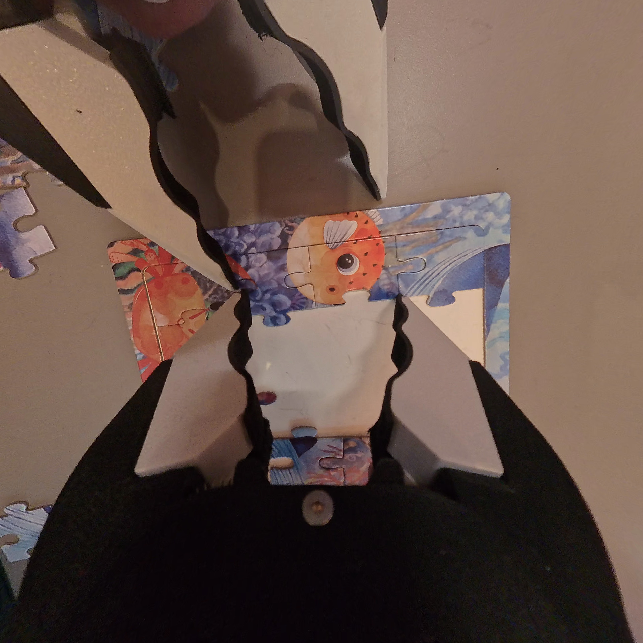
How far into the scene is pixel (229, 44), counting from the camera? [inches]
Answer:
5.2 inches
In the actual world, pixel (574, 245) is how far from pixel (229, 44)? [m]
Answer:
0.205 metres
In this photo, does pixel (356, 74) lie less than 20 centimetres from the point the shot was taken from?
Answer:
yes
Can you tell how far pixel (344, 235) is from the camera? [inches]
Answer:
5.8 inches
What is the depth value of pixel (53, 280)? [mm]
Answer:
153 millimetres
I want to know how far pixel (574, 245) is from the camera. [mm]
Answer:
146 millimetres
